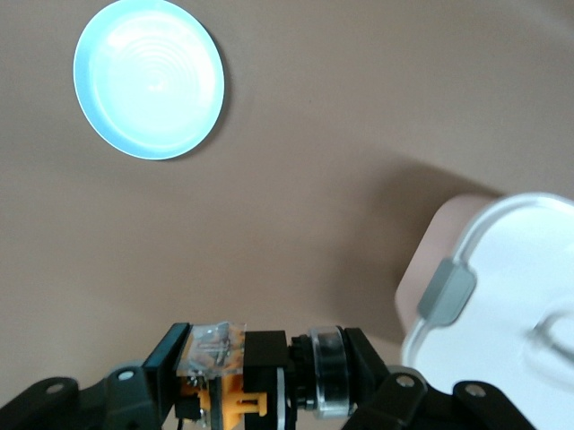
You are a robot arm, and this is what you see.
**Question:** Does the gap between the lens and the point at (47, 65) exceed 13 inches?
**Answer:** Yep

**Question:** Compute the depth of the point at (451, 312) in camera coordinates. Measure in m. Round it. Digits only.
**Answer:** 0.33

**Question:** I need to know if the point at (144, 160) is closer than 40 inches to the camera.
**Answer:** Yep

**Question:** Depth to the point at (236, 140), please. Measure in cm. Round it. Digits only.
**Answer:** 45

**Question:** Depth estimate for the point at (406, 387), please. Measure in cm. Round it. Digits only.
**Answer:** 11

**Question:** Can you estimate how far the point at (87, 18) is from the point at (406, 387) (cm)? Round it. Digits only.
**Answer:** 51

